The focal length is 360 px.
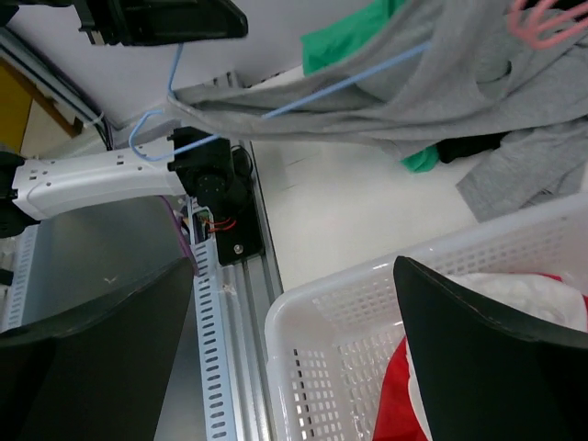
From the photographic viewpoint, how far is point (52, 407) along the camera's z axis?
6.7 centimetres

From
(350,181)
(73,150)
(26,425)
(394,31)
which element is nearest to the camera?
(26,425)

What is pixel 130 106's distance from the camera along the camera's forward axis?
28.76 inches

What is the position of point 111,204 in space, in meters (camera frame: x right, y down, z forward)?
(-0.341, -0.039, 0.661)

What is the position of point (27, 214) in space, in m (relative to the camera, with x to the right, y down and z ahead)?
(-0.329, -0.013, 0.435)

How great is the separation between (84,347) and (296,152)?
51.6 centimetres

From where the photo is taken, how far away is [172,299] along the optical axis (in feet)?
0.418

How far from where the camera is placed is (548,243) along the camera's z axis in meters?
0.339

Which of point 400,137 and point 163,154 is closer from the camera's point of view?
point 400,137

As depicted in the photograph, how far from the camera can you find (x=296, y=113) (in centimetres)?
34.7

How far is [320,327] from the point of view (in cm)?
39.3

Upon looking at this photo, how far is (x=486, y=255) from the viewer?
0.343 metres

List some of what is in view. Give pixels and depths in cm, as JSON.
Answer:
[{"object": "white basket", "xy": [349, 280], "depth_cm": 34.4}]

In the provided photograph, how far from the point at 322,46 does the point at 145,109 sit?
394 millimetres

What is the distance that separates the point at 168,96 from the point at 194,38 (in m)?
0.065

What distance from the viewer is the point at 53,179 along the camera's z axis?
1.383 ft

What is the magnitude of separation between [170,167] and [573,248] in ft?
1.431

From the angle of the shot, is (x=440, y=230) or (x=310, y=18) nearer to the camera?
(x=440, y=230)
